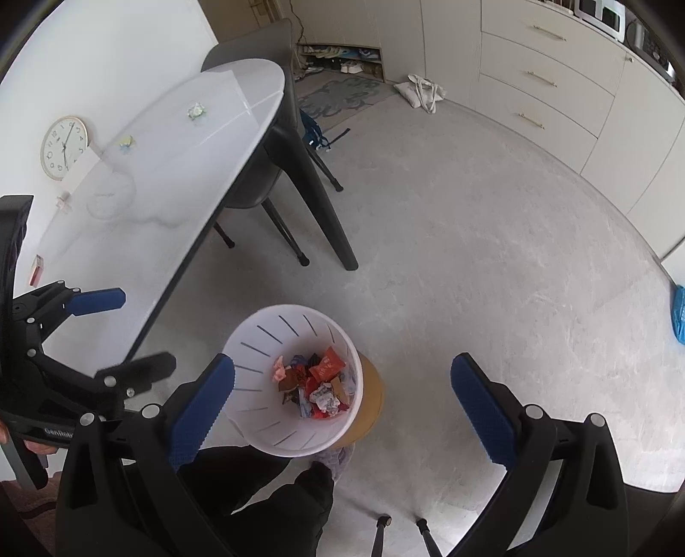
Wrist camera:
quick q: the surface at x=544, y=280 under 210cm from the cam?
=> Yes
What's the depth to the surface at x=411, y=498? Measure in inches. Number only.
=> 25.7
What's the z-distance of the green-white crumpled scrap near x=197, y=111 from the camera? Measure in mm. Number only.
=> 391
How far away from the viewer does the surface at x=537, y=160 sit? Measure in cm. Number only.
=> 110.1
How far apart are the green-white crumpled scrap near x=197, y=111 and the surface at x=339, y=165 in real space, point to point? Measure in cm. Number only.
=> 99.7
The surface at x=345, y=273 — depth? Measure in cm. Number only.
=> 103.9
